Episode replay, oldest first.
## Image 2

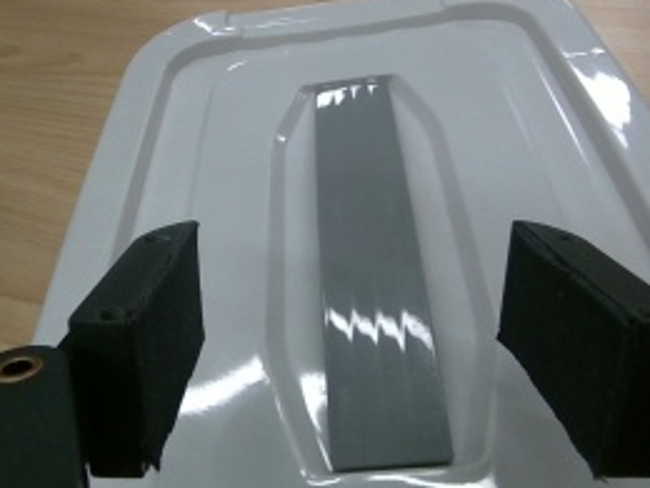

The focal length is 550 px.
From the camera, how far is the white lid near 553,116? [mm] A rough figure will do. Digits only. 173
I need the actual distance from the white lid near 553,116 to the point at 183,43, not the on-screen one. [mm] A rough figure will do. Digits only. 138
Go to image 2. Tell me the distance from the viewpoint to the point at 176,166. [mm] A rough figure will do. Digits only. 173
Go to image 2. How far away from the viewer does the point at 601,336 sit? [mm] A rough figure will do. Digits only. 72
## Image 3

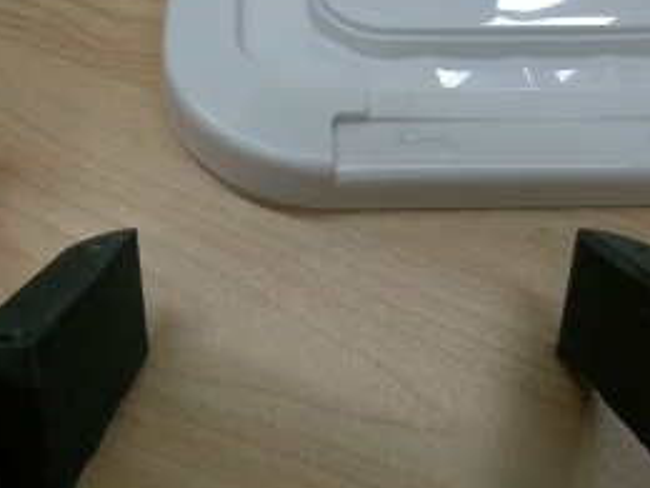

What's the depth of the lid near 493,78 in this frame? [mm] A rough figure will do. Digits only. 127
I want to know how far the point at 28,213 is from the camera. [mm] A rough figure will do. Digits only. 113
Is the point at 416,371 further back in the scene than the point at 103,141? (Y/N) N.
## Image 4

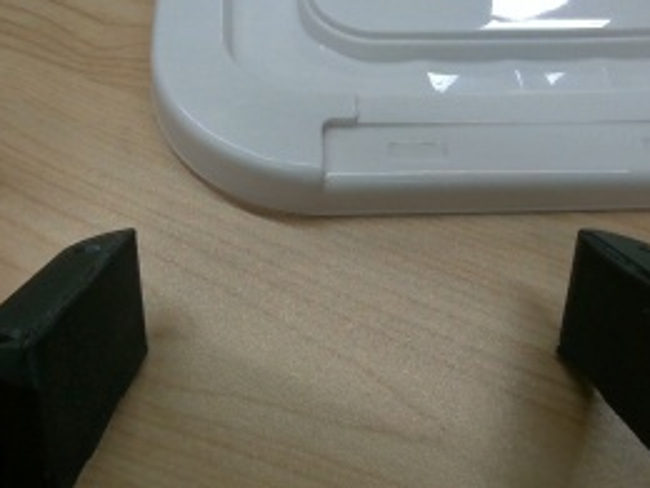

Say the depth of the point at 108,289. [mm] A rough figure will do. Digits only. 70
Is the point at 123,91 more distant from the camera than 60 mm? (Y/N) Y.
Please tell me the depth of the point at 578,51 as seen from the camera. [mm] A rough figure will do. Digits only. 128
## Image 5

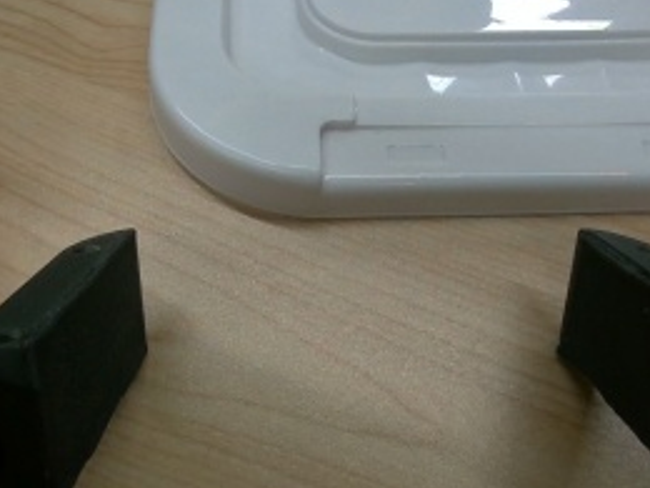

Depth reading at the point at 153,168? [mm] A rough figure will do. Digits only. 119
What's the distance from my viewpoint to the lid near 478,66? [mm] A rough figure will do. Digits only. 127
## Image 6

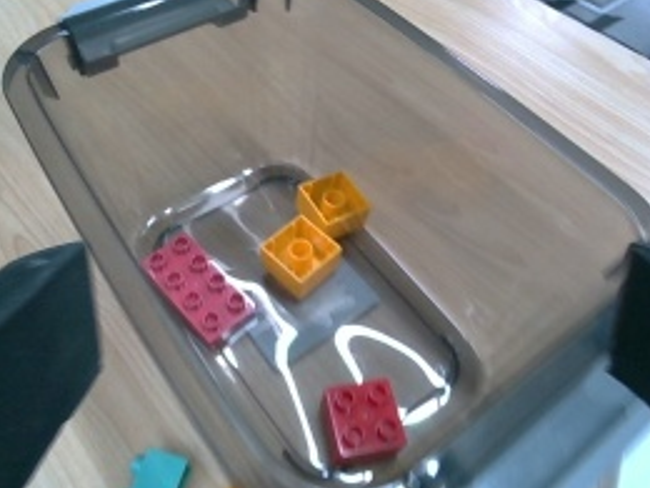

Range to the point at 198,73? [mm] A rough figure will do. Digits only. 289
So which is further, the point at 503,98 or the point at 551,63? point at 551,63
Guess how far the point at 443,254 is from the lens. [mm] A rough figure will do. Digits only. 291
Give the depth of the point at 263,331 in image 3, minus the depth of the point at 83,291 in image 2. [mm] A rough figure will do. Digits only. -33
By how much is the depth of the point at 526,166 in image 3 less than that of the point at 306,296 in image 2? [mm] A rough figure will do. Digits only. 25
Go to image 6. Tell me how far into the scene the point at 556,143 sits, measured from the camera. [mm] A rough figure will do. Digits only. 207
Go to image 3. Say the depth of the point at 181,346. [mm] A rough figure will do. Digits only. 101
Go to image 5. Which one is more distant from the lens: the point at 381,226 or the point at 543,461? point at 381,226
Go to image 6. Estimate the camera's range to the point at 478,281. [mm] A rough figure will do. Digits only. 278
